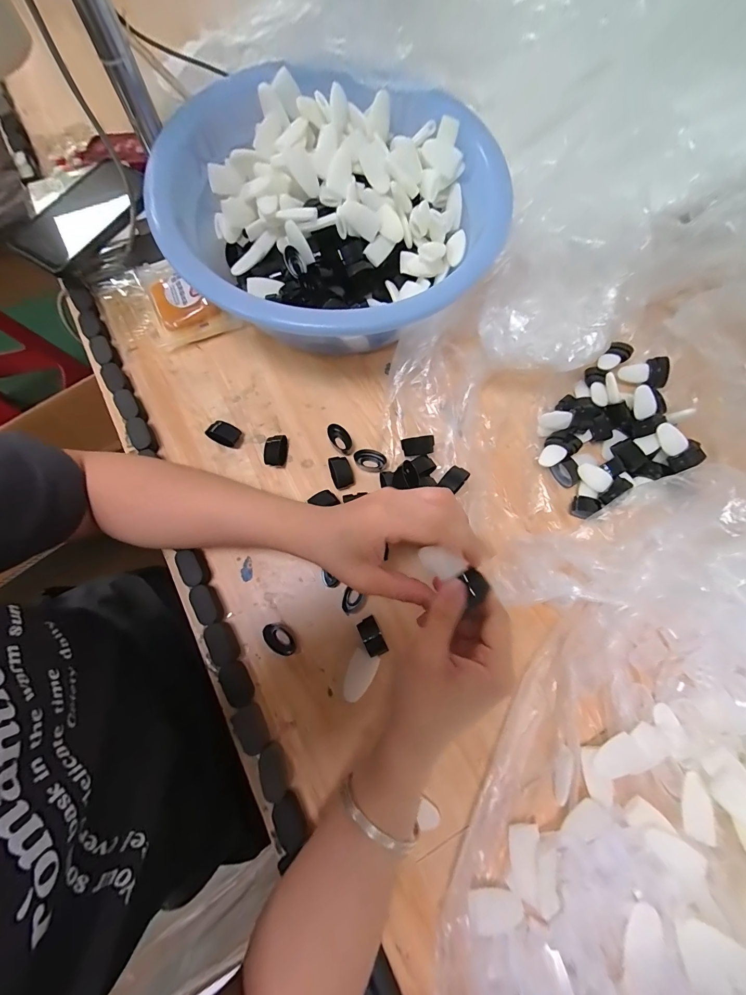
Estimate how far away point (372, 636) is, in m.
0.32
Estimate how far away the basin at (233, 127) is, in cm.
38.5
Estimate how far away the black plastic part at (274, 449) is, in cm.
37.4
